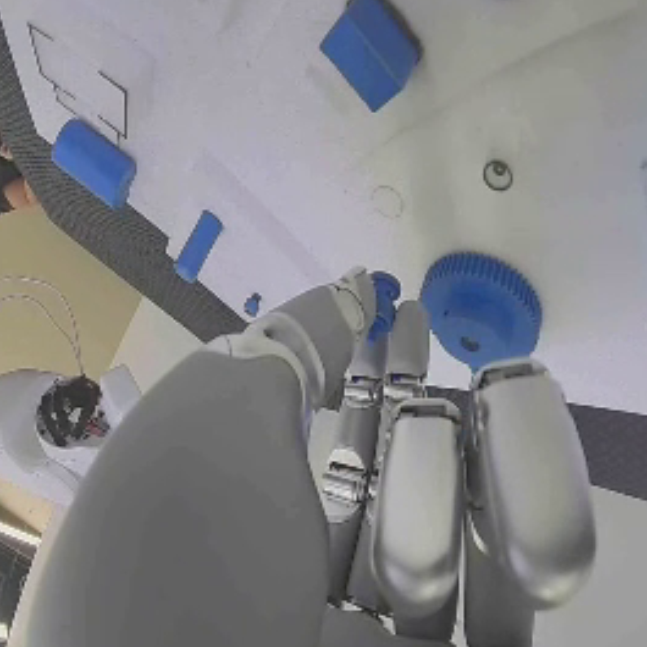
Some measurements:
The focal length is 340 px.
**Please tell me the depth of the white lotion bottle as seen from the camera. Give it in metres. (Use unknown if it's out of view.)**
unknown

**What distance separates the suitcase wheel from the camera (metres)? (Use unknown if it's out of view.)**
unknown

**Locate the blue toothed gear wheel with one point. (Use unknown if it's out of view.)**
(x=479, y=306)

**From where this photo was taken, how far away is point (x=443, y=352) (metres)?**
0.211

